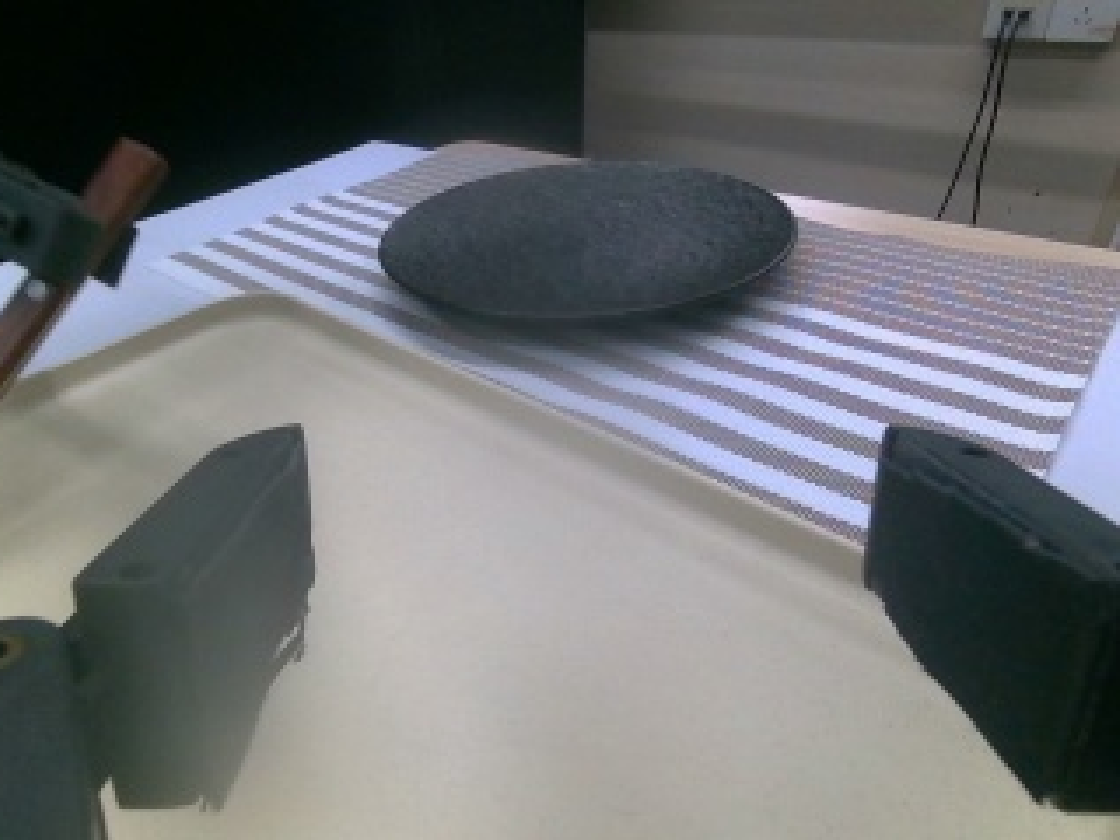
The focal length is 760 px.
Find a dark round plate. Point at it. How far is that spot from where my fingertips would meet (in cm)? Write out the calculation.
Where the fingertips would meet: pixel (580, 463), depth ~ 11.2 cm
Dark round plate: pixel (600, 236), depth ~ 40.8 cm
Forward = object depth - fingertip depth = 40.8 - 11.2 = 29.6 cm
Right of the fingertips ~ 3.4 cm
Down from the fingertips ~ -10.5 cm
Straight-line distance = sqrt(forward**2 + right**2 + down**2) = sqrt(29.6**2 + 3.4**2 + (-10.5)**2) = 31.6 cm
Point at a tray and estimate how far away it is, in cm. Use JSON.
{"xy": [607, 663], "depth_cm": 19.1}
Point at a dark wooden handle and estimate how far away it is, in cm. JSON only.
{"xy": [127, 180], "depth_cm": 24.3}
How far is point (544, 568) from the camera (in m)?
0.219
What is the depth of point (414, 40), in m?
1.024
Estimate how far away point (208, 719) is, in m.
0.068
